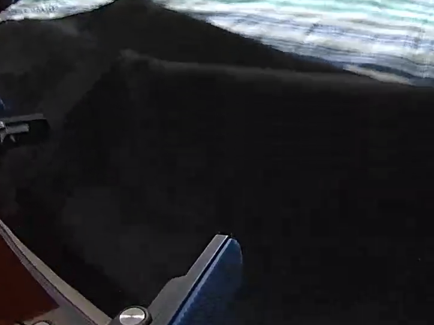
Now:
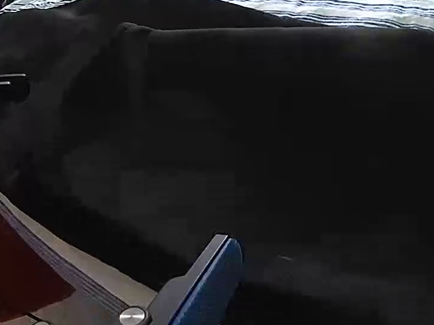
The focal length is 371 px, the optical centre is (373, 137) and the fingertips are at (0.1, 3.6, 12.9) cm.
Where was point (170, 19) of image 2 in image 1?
[172, 47]
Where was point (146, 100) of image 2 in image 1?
[147, 138]
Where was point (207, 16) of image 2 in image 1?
[210, 46]
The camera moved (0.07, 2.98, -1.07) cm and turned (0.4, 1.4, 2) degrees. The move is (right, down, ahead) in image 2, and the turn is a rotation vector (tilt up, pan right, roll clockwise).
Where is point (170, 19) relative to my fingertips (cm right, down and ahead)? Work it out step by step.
In image 1: (172, 47)
Lens distortion: too large to triangulate
Depth: about 23.4 cm
Right of the camera: about -15.0 cm
Down from the camera: about -8.7 cm
From the fingertips = (right, down, depth) - fingertips = (-15.0, -8.7, 23.4) - (0.1, 3.6, 12.9) = (-15.1, -12.3, 10.5) cm
Between the fingers? no
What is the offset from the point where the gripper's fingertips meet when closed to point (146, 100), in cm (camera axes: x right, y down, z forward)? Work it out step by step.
In image 1: (147, 138)
Lens distortion: too large to triangulate
Depth: about 17.1 cm
Right of the camera: about -12.2 cm
Down from the camera: about -2.0 cm
From the fingertips = (right, down, depth) - fingertips = (-12.2, -2.0, 17.1) - (0.1, 3.6, 12.9) = (-12.3, -5.6, 4.2) cm
Between the fingers? no
